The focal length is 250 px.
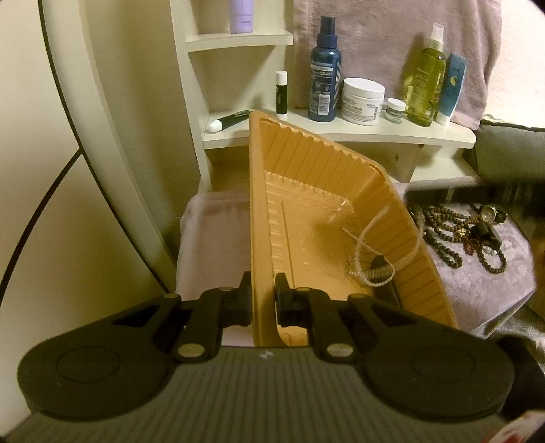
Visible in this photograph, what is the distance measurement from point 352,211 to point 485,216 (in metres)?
0.265

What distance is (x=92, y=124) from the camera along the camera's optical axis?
31.7 cm

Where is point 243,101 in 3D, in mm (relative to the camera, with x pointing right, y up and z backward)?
(-40, 188, -378)

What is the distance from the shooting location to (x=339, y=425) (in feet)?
0.119

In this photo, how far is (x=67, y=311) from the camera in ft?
0.886

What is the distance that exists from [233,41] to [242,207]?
22.7 centimetres

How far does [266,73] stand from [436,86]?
280 millimetres

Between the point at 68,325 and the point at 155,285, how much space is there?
360 millimetres

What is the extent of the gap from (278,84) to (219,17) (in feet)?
0.444

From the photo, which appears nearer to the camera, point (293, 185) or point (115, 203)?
point (293, 185)

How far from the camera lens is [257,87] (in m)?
0.362

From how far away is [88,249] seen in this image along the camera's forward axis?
0.350 metres

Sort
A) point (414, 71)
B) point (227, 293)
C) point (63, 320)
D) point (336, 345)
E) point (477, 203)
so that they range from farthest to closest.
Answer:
1. point (477, 203)
2. point (414, 71)
3. point (63, 320)
4. point (227, 293)
5. point (336, 345)

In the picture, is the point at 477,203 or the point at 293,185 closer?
the point at 293,185

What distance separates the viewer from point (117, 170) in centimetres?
39.2

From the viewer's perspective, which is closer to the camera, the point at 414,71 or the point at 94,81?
the point at 94,81

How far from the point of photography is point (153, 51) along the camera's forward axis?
29.5 cm

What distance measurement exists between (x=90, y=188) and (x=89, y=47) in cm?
24.1

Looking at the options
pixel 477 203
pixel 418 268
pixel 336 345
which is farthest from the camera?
pixel 477 203

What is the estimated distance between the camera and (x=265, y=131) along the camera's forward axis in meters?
0.281

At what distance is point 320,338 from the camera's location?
0.064 m

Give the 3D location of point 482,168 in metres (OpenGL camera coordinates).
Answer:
(0.494, 0.114, -0.421)

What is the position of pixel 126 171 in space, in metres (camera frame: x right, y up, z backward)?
(-0.255, 0.085, -0.400)
